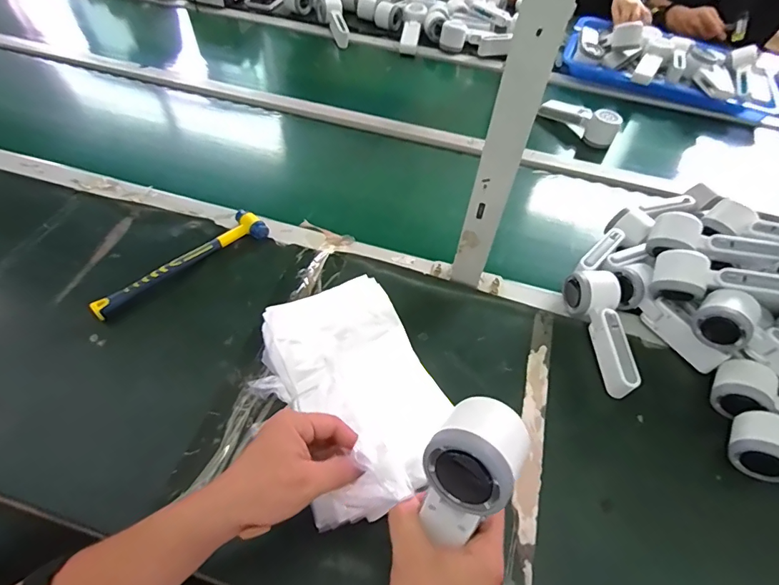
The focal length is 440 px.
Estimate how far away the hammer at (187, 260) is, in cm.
60.3
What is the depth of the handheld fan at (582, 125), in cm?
89.1
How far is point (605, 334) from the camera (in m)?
0.54
